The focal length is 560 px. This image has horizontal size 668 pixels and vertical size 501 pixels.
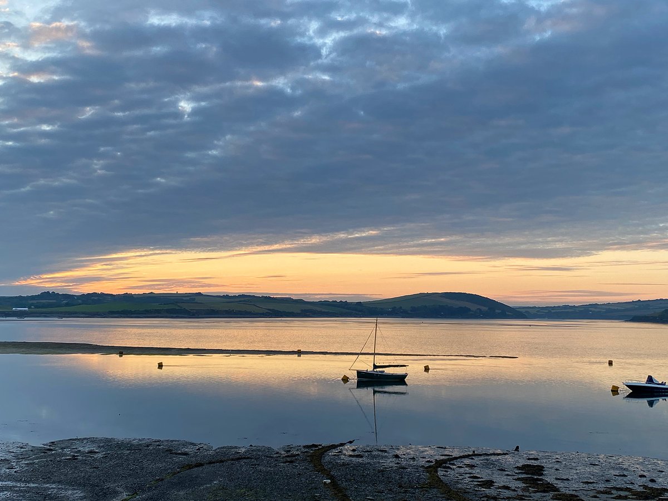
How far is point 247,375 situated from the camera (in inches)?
2739

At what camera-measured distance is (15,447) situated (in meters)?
32.8

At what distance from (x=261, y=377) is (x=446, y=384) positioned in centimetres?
2186

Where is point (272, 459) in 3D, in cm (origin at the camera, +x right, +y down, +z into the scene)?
(-331, 1124, 3020)

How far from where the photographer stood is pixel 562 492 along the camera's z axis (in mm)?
24734

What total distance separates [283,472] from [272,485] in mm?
2177

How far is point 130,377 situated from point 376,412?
34207 millimetres

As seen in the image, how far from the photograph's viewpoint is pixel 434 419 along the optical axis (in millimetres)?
44094

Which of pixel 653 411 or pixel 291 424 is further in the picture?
pixel 653 411

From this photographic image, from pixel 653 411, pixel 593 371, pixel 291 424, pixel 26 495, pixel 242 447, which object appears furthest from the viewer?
pixel 593 371

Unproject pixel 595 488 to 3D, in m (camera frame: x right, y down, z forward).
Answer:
(11.82, 10.76, 25.39)

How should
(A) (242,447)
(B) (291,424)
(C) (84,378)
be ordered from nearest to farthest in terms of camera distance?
(A) (242,447), (B) (291,424), (C) (84,378)

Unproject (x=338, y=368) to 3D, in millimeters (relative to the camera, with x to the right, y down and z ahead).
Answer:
(671, 16787, 79688)

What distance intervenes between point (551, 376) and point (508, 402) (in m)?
24.4

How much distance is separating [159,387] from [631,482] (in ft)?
151

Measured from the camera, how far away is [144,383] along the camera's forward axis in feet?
202

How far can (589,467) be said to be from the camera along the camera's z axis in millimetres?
29391

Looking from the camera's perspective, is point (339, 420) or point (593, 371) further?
point (593, 371)

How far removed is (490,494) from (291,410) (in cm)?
2510

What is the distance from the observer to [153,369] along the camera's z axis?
75188mm

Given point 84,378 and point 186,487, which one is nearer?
point 186,487

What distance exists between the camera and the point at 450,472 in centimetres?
2775

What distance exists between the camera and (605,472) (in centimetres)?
2831
